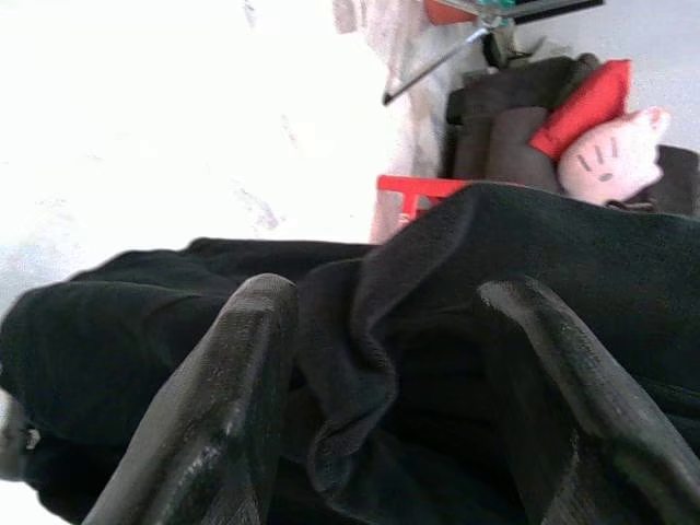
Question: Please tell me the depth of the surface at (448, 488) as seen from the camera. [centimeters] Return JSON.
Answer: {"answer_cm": 11}

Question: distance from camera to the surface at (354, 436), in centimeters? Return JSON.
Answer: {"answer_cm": 10}

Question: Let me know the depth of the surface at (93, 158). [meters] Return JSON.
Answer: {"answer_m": 0.66}

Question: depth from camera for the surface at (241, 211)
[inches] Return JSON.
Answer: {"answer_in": 36}

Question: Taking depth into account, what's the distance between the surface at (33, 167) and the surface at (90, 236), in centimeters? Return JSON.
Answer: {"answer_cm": 12}

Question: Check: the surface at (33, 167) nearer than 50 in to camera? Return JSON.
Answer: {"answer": true}

